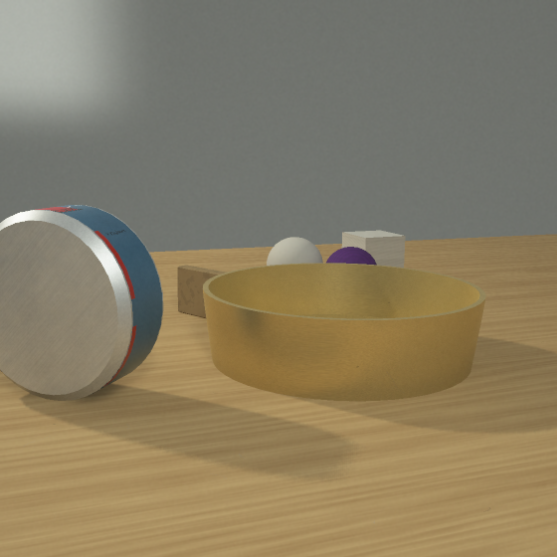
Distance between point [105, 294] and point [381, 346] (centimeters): 12.1
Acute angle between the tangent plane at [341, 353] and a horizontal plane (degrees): 83
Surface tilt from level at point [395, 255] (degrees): 90
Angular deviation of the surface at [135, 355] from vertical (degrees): 29
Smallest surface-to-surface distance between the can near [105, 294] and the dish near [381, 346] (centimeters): 3.1
